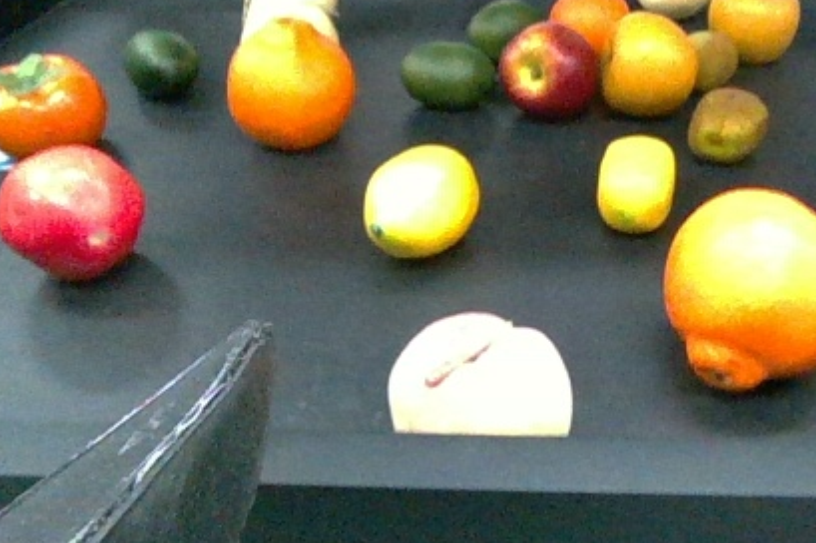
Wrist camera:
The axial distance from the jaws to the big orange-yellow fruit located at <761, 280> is two hundred twenty-five millimetres.
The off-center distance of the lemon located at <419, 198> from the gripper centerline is seventy-six millimetres left.
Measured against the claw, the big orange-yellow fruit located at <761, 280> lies right.
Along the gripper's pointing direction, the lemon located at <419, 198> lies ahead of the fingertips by three hundred forty-three millimetres.
